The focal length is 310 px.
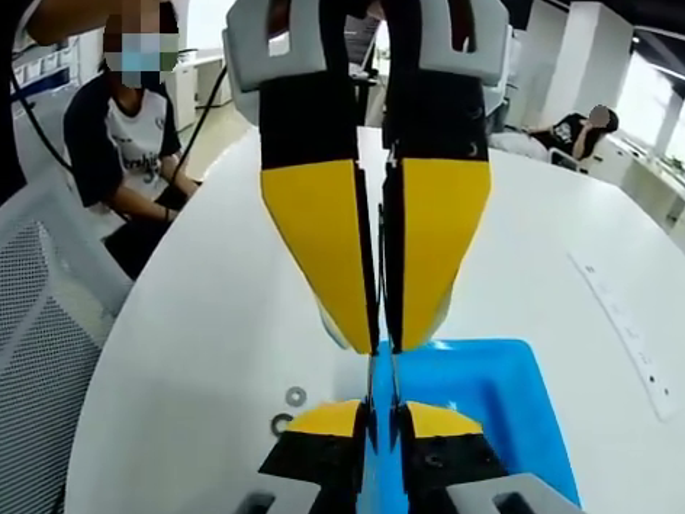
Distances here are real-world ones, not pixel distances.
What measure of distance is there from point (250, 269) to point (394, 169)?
0.880ft

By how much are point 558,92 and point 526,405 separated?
4542 millimetres

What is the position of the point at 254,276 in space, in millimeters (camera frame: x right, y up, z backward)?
(-90, -19, -303)

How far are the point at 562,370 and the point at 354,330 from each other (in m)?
0.274

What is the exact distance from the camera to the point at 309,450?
71mm

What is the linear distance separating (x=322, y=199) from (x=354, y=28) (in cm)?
92.4

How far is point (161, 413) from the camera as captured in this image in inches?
7.25

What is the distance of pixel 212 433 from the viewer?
0.180 m

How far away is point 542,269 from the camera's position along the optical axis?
0.344 metres

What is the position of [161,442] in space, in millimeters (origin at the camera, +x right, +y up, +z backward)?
(-139, -131, -166)

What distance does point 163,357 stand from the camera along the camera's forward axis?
0.221 meters

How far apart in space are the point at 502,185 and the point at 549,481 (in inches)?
21.31

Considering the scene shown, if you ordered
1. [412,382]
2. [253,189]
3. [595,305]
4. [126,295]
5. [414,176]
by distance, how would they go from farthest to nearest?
1. [253,189]
2. [595,305]
3. [126,295]
4. [412,382]
5. [414,176]

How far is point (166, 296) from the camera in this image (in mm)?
271

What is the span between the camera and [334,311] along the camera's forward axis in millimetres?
73

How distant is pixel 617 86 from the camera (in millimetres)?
2347

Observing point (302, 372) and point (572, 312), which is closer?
point (302, 372)

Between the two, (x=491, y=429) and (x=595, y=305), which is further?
(x=595, y=305)

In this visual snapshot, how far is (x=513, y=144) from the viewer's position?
1.794m

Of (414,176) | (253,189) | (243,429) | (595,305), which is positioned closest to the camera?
(414,176)

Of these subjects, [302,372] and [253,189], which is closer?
[302,372]

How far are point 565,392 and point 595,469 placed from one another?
0.282 feet

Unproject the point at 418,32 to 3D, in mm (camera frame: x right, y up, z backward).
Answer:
(17, 57, -61)
